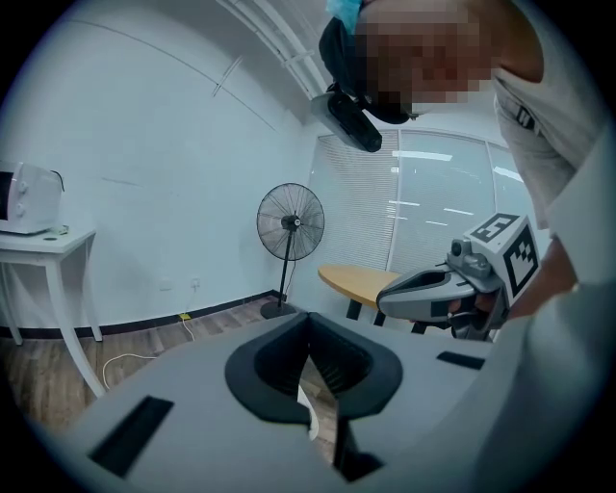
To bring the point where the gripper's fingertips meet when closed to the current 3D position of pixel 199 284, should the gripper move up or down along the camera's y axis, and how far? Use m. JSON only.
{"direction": "down", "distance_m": 0.328}

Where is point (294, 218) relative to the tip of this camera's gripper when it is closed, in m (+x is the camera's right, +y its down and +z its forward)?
(-0.166, -0.332, 1.413)

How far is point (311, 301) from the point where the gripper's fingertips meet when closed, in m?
1.872

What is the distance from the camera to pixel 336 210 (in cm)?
175.1

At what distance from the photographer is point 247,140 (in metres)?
1.296

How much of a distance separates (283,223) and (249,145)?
946mm

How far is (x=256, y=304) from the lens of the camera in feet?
5.670

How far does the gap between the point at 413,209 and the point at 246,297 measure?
2192 mm

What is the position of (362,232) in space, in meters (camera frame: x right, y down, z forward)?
(0.609, -0.134, 1.595)

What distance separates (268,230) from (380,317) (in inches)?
52.90

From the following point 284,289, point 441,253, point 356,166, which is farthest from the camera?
point 284,289

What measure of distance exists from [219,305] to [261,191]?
4.535ft

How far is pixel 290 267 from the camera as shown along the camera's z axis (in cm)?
201.3

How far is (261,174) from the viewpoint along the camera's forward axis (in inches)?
61.68

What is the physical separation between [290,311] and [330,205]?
1.417 m

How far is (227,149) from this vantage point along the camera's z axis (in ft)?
3.766

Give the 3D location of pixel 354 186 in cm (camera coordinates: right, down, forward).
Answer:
(55.5, -70.4, 165.1)

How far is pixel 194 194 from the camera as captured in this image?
1.001m

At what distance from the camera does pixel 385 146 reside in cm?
146.9

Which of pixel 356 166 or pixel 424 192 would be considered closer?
pixel 424 192

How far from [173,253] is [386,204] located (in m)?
2.095

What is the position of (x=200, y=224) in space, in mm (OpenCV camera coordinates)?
(-952, -171, 1103)

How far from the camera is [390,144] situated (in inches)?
56.72

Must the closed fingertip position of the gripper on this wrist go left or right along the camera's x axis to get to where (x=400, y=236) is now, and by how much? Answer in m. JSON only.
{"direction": "right", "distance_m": 0.968}

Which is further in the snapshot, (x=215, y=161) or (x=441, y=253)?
(x=441, y=253)

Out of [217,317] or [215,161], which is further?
[217,317]

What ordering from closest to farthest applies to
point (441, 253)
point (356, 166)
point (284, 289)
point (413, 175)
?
point (441, 253) → point (413, 175) → point (356, 166) → point (284, 289)
